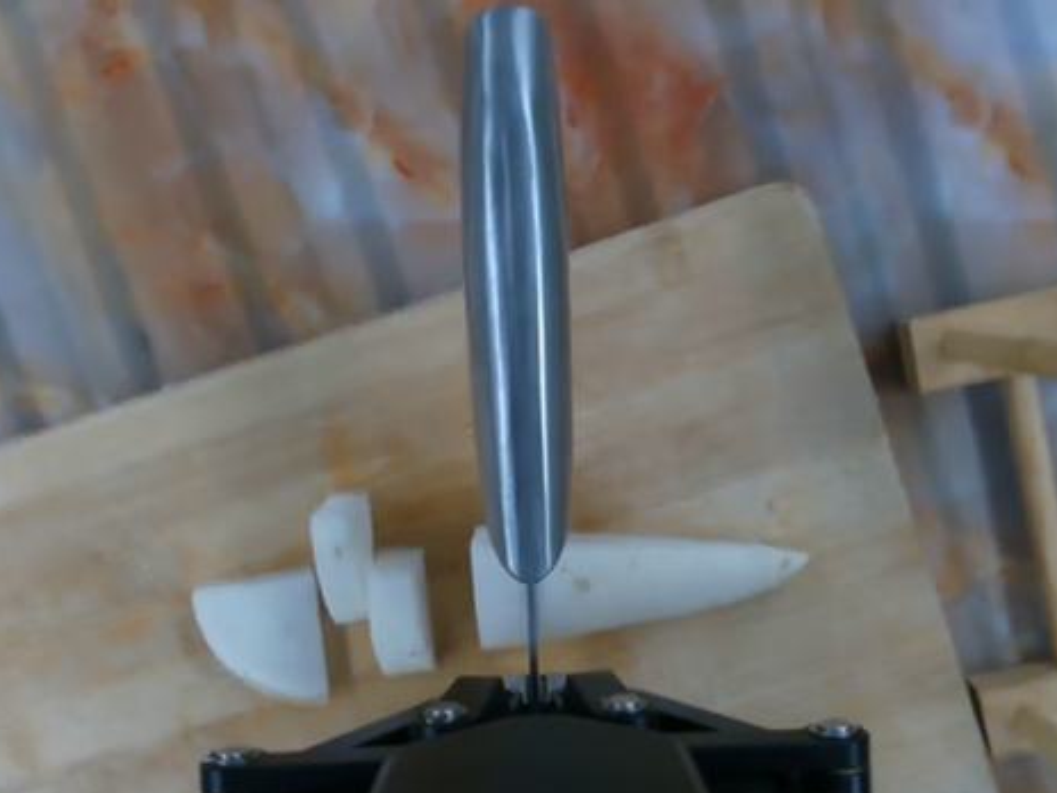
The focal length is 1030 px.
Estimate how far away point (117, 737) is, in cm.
31.7
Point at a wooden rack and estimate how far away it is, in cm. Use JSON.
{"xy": [953, 352], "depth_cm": 29.4}
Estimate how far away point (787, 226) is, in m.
0.295
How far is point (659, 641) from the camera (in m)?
0.308
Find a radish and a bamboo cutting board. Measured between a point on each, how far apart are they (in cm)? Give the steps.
Radish: pixel (258, 623), depth ≈ 30.2 cm
Bamboo cutting board: pixel (21, 693), depth ≈ 31.7 cm
Gap across the image ≈ 8.1 cm
Depth gap = 31.7 − 30.2 = 1.5 cm
Total distance = √(gap across the image² + depth gap²) = √(8.1² + 1.5²) = 8.2 cm
